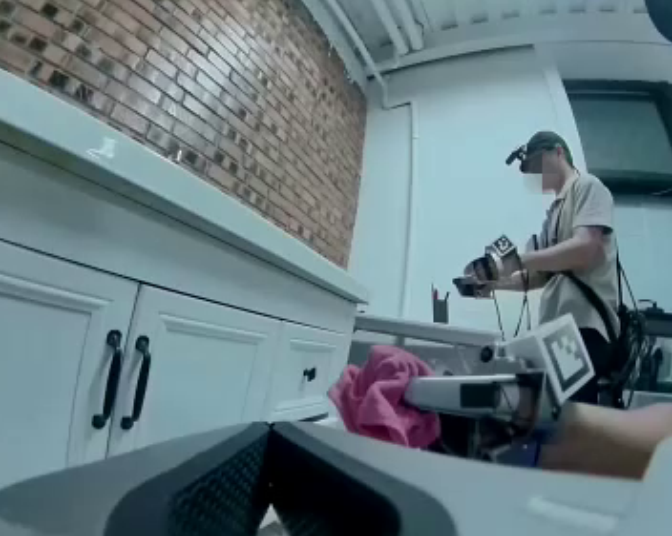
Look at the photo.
Question: Is the spot at pixel 270,247 farther from the camera than the spot at pixel 443,105, or is it the other way around?
Answer: The spot at pixel 443,105 is further away.

Question: As seen in the photo, which lies farther from the camera: the spot at pixel 394,73 or the spot at pixel 501,437?
Answer: I'd go with the spot at pixel 394,73.

Question: Guess how far the spot at pixel 399,184 is from the lens. In millimeters, please.
Answer: It's 1997 mm away.

Question: whats closer to the camera the spot at pixel 252,273 or the spot at pixel 69,241
Answer: Closer: the spot at pixel 69,241

Question: I want to know how far the spot at pixel 394,73 is from the spot at pixel 252,273. In millimeters, please.
Answer: 2554 mm

Question: The spot at pixel 270,247 to the spot at pixel 501,437, how far? In millimeters, please.
Answer: That's roughly 381 mm.

